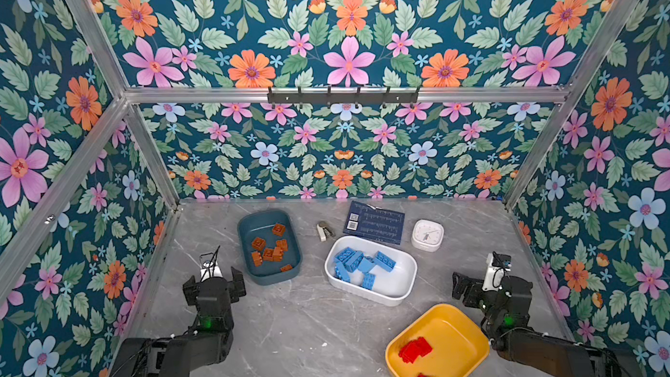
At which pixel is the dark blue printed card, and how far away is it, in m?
(366, 220), 1.151 m
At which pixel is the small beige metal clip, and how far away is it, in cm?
(323, 227), 112.2 cm
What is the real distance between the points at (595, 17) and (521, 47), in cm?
15.7
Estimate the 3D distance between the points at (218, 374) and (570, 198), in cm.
104.1
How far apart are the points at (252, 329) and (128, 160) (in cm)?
60.2
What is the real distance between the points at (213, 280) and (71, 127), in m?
0.472
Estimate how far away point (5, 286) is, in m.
0.585
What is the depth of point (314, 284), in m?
1.019
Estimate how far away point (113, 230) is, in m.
0.944
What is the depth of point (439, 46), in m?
0.856
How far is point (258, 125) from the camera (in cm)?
103.6
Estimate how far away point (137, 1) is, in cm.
78.2
